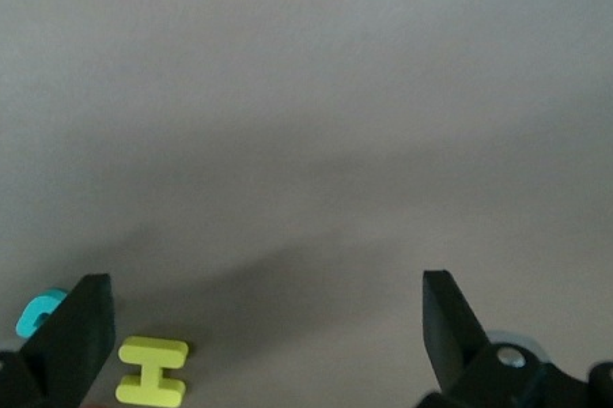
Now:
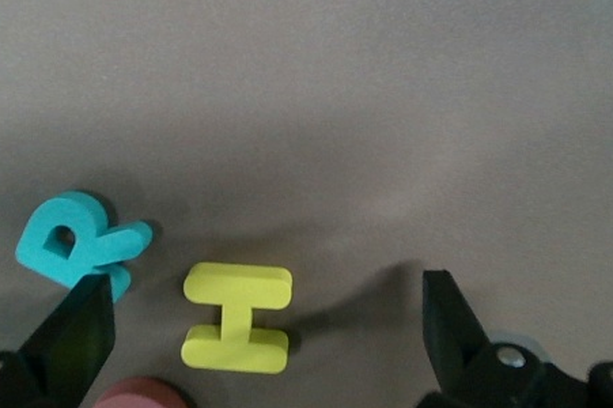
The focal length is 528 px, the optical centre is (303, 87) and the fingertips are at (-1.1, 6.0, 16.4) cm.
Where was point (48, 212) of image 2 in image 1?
[35, 305]
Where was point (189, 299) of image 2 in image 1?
[122, 361]
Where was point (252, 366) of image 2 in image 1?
[159, 402]
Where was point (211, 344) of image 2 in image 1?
[134, 388]
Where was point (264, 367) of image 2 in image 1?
[168, 403]
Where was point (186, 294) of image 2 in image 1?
[121, 357]
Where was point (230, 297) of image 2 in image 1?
[147, 360]
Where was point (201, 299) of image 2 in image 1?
[130, 361]
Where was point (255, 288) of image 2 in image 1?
[162, 355]
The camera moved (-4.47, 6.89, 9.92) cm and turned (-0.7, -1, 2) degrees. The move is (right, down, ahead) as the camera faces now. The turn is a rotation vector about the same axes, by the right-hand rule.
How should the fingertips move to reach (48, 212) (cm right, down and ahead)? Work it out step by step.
Same point in image 1: (35, 305)
Lens distortion: small
With the camera's turn undone = (35, 305) rotated by (0.7, 1, -2) degrees = (55, 305)
Disparity in y = 305 − 212 = 93 px
Pixels from centre = 305 − 87 = 218 px
Depth = (focal length × move down − pixels from centre × move ahead) / disparity = (528 × 6.89 − 218 × 9.92) / 93 = (3637.92 − 2162.56) / 93 = 1475.36 / 93 = 15.9 cm
Right of the camera = (x − centre x) × depth / focal length = (48 − 303) × 15.9 / 528 = -7.7 cm
Down from the camera = (y − centre y) × depth / focal length = (212 − 87) × 15.9 / 528 = 3.8 cm
From the fingertips = (right, down, depth) − fingertips = (-7.7, 3.8, 15.9) − (-1.1, 6.0, 16.4) = (-6.6, -2.2, -0.5) cm
Between the fingers? no
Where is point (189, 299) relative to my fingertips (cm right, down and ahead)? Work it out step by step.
Same point in image 1: (122, 361)
Lens distortion: too large to triangulate
Depth ≈ 15.6 cm
Right of the camera = (x − centre x) × depth / focal length = (189 − 303) × 15.6 / 528 = -3.4 cm
Down from the camera = (y − centre y) × depth / focal length = (299 − 87) × 15.6 / 528 = 6.3 cm
From the fingertips = (right, down, depth) − fingertips = (-3.4, 6.3, 15.6) − (-1.1, 6.0, 16.4) = (-2.3, 0.3, -0.8) cm
Between the fingers? maybe
